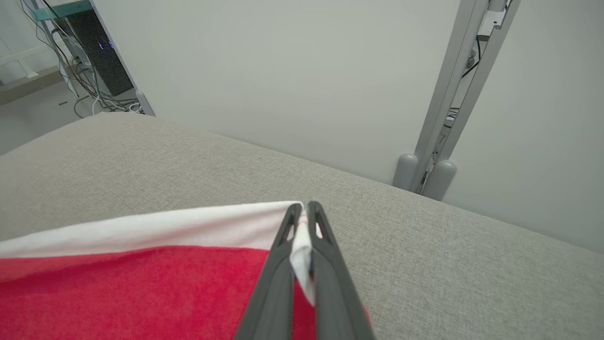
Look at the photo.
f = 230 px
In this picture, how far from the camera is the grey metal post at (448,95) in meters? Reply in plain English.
Seen from the camera, the grey metal post at (448,95) lies at a depth of 0.373 meters.
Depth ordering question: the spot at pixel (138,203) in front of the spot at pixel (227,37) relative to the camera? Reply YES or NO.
YES.
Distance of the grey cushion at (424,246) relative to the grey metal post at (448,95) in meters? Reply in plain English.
The vector from the grey metal post at (448,95) to the grey cushion at (424,246) has a length of 0.289 meters.
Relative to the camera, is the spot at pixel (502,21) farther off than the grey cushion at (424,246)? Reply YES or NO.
YES.
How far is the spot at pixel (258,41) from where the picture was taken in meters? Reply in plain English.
The camera sees the spot at pixel (258,41) at a depth of 0.486 meters.
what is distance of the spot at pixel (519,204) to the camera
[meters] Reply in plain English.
The distance from the camera to the spot at pixel (519,204) is 0.413 meters.
